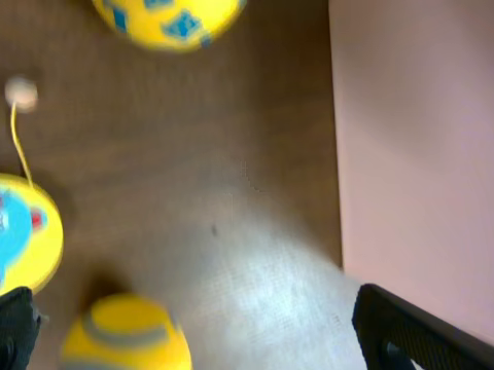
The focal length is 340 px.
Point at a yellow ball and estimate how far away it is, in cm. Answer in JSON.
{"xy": [126, 335], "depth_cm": 13.6}
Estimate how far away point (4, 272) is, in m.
0.135
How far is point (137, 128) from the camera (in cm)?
16.8
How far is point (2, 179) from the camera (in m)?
0.140
